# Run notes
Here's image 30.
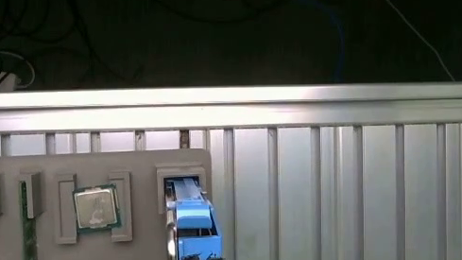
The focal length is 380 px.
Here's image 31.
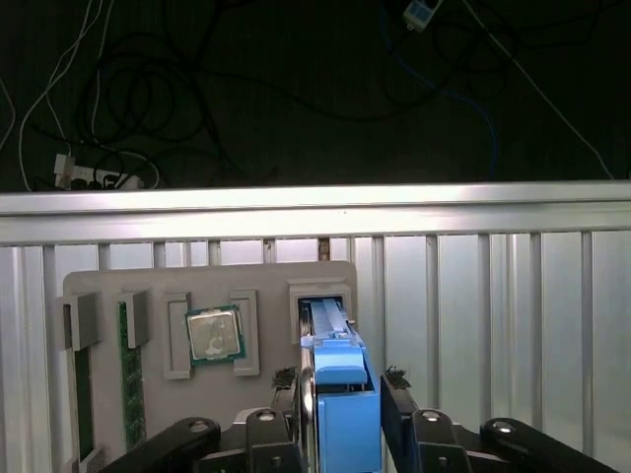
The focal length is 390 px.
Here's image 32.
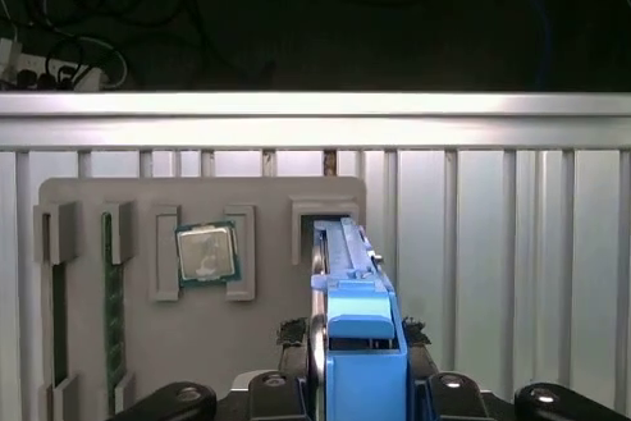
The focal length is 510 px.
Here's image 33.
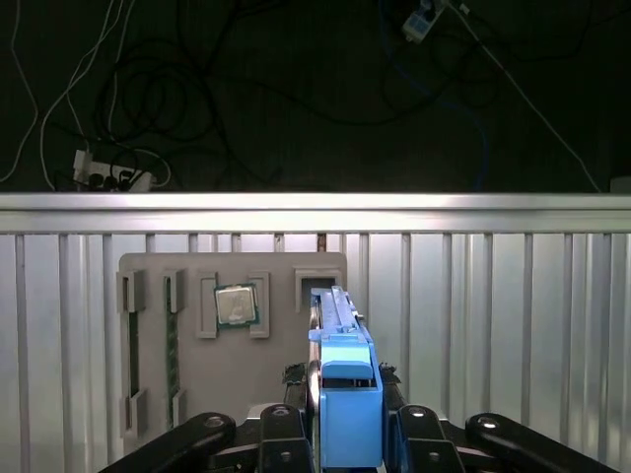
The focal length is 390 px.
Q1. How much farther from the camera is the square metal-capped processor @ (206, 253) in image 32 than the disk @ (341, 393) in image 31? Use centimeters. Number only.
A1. 18.1

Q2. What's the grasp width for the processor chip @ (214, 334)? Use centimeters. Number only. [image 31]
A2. 3.6

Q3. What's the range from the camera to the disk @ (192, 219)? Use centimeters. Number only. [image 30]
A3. 18.3

